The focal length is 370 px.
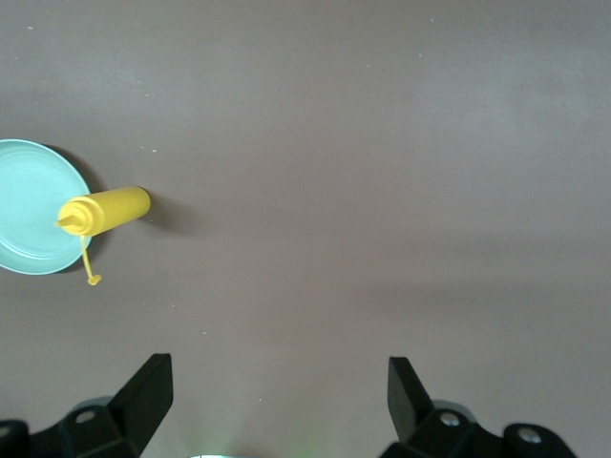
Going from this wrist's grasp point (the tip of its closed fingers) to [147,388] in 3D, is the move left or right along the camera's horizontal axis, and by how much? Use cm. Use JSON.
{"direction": "left", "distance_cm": 4.5}

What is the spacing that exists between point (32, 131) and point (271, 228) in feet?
1.22

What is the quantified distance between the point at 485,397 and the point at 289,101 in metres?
0.58

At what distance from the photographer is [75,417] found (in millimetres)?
103

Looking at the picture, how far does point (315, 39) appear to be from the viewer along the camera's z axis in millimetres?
501

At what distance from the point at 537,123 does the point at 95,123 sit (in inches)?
24.99

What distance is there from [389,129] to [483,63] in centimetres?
15.6

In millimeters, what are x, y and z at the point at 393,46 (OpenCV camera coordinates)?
(118, -253, 503)

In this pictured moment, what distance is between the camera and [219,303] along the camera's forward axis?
1.930 ft

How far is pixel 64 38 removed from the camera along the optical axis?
0.50 meters

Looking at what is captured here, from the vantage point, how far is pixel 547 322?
1.948 ft

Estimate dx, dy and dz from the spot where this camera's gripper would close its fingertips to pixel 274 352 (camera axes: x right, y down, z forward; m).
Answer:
(-0.044, 0.141, 0.443)

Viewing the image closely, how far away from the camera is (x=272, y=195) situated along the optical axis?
1.798ft

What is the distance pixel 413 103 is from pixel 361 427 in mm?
540

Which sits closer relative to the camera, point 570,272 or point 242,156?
point 242,156

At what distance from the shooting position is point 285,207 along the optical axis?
55.2cm

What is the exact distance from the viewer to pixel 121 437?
0.323 feet

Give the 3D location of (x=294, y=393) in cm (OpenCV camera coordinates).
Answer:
(-2.3, 27.6, 62.4)

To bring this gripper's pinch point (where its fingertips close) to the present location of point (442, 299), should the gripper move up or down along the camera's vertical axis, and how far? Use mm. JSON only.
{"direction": "down", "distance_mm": 49}

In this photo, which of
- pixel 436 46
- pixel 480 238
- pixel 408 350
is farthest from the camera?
pixel 408 350

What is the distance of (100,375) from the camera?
61.8 cm

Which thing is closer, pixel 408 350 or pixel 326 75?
pixel 326 75

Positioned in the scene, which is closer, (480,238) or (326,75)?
(326,75)

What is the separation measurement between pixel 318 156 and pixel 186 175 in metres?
0.20

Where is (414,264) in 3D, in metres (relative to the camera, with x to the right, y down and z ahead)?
(0.166, 0.053, 0.572)

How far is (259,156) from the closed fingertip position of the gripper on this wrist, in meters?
0.41

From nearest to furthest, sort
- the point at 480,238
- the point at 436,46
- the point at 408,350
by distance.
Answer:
1. the point at 436,46
2. the point at 480,238
3. the point at 408,350
